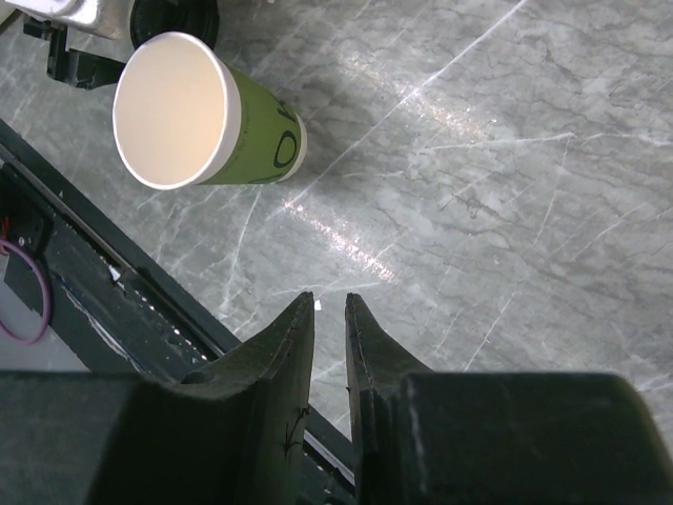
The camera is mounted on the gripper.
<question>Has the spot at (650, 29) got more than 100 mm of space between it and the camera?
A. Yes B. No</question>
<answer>A</answer>
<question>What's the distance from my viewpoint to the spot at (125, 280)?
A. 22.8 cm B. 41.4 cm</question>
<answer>B</answer>
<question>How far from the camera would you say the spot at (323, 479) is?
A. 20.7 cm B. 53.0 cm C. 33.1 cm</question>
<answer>C</answer>
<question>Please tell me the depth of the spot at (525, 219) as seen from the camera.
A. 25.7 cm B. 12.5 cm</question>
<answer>A</answer>
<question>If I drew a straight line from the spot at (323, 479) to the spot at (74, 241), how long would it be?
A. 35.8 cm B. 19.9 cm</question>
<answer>A</answer>
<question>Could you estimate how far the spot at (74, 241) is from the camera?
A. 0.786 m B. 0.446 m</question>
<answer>B</answer>
